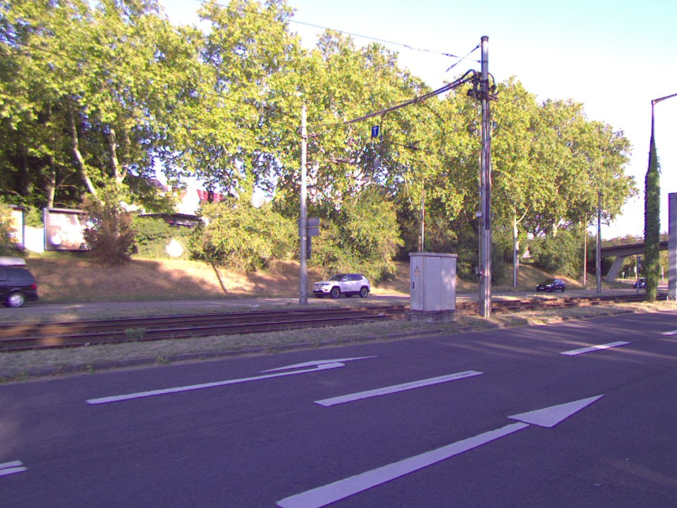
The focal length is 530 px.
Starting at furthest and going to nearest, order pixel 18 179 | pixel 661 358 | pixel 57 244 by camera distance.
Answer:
pixel 18 179 → pixel 57 244 → pixel 661 358

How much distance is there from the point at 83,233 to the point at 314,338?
3392 centimetres

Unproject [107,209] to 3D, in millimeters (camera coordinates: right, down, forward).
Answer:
(-14258, -2630, 33944)

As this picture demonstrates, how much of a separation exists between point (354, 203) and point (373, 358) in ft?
129

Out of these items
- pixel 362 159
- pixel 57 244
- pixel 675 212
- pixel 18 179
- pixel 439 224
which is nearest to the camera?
pixel 675 212

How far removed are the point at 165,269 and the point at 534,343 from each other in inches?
1189

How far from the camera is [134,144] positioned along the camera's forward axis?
35.1 m

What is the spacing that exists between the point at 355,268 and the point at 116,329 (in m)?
34.0

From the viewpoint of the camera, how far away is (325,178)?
173ft

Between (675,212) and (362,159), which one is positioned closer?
(675,212)

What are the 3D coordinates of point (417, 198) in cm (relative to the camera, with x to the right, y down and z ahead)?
(888, -600, 5899)

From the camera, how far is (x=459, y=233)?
198 feet

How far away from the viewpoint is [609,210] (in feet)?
254

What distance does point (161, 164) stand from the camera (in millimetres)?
38157

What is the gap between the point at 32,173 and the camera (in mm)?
41927

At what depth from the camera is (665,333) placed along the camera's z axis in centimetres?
1288

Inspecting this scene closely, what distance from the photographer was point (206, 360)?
857cm

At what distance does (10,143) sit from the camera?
134 ft

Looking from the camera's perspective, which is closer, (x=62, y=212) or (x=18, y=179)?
(x=62, y=212)

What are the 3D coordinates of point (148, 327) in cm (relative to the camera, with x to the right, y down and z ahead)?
(-448, 168, 1282)

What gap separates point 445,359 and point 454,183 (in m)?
49.6

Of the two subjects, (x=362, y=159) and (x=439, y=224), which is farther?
(x=439, y=224)

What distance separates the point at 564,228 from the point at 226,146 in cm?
5516
